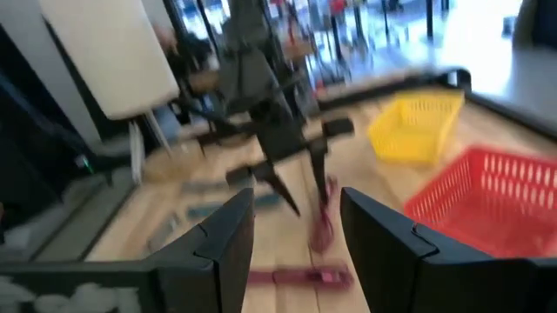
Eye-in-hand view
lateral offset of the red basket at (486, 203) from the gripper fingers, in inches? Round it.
9 inches right
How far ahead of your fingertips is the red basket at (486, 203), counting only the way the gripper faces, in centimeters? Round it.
19 centimeters
